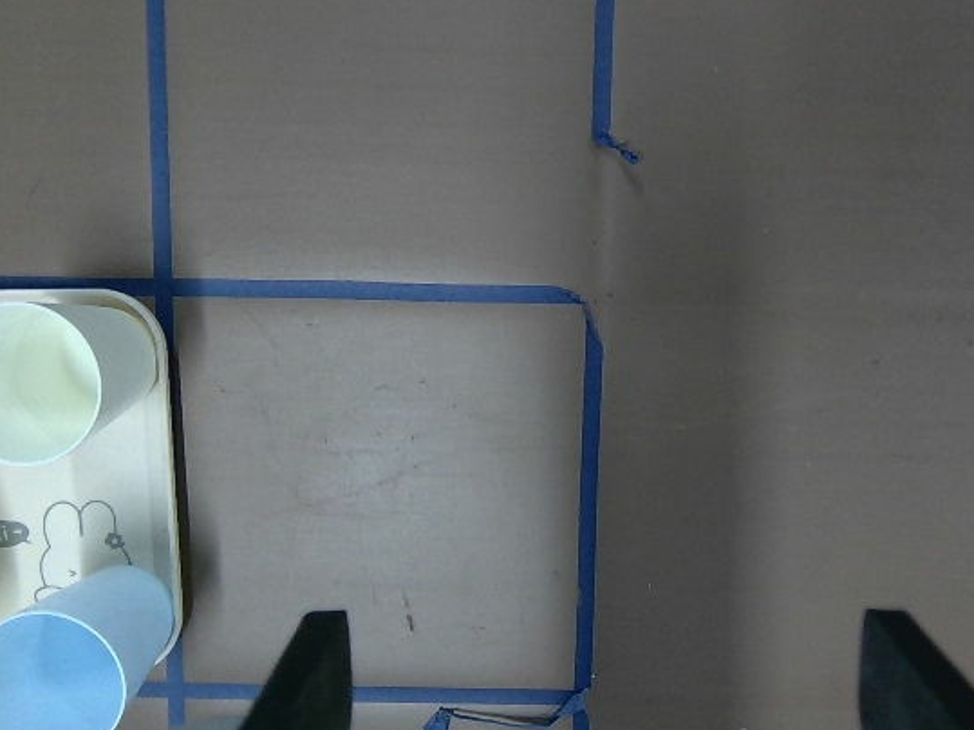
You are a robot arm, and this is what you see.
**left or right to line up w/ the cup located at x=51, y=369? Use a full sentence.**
Relative to the end effector, the cup located at x=51, y=369 falls on the left.

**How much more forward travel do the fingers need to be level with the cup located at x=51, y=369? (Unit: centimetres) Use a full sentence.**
Depth-wise, along the approach, the cup located at x=51, y=369 lies in front of the fingers by 31.2 cm.

